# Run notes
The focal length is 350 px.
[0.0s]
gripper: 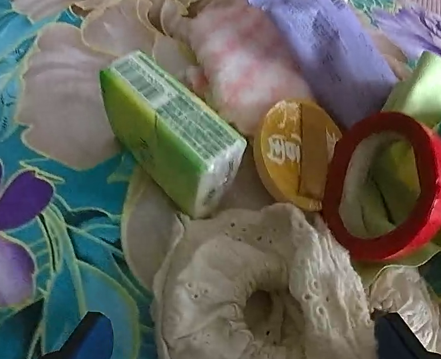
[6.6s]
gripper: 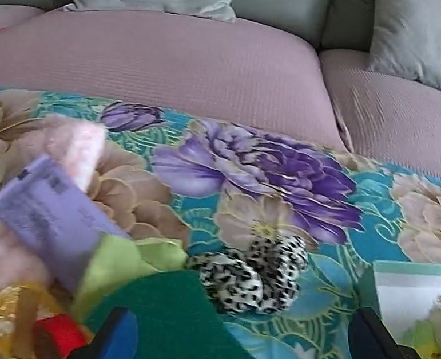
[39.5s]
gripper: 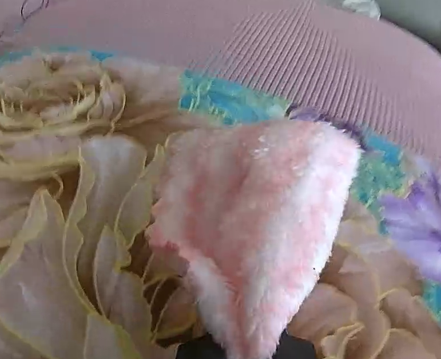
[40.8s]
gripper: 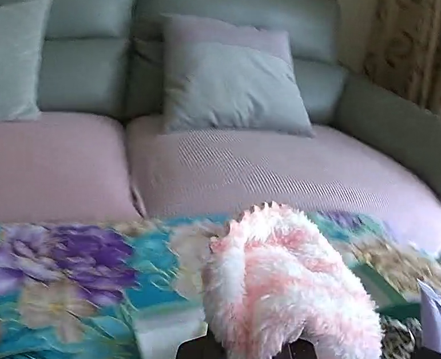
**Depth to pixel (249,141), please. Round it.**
0.82 meters

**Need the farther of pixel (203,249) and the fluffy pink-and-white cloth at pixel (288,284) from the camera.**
pixel (203,249)

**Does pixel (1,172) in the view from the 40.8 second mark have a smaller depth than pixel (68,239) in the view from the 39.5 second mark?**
no

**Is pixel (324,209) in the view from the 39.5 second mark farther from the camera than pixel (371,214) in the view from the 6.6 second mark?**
no

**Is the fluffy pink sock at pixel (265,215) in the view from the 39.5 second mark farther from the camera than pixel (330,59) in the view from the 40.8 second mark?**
no

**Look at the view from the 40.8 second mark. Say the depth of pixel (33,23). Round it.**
0.81 meters

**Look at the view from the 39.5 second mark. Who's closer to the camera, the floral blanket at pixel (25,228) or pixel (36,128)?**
the floral blanket at pixel (25,228)

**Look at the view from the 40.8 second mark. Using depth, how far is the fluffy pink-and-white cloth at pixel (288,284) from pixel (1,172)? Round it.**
0.59 meters

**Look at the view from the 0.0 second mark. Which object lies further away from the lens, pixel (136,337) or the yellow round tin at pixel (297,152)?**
the yellow round tin at pixel (297,152)

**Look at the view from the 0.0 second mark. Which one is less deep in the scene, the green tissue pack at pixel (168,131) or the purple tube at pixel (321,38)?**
the green tissue pack

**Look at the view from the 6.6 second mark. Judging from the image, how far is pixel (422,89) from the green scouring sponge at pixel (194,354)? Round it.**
0.73 meters

